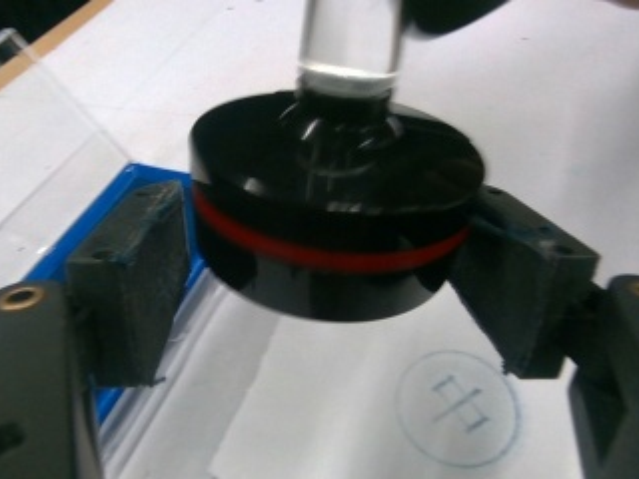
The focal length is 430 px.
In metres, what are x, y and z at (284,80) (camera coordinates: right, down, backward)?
(-0.025, -0.110, -0.298)

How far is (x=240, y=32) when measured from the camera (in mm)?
357

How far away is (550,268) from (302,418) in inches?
4.28

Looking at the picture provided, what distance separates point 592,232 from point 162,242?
17.7 centimetres

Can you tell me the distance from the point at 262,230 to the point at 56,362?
3.5 centimetres

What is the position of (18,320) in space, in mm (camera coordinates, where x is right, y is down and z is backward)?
(-46, 12, -63)

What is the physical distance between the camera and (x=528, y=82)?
0.256 meters

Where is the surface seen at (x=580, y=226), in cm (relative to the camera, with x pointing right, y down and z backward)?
(10.9, -0.5, -18.9)

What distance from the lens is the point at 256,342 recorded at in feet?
0.575

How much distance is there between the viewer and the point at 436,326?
0.169 m

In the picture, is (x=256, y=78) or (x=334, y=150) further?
(x=256, y=78)

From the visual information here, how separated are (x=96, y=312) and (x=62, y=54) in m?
0.423

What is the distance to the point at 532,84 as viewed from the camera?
0.254 meters

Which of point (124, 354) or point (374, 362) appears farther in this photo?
point (374, 362)

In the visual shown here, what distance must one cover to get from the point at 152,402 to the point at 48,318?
11.6cm

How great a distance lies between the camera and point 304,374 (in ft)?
0.538

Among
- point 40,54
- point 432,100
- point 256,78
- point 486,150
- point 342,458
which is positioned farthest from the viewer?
point 40,54

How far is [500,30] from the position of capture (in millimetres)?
296

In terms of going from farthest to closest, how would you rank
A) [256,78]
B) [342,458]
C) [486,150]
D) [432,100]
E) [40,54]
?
[40,54] > [256,78] > [432,100] > [486,150] > [342,458]

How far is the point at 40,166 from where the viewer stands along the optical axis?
0.279 m

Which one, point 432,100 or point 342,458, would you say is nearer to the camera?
point 342,458

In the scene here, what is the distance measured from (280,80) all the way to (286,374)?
0.210 m

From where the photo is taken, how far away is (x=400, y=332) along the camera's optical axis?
0.169m
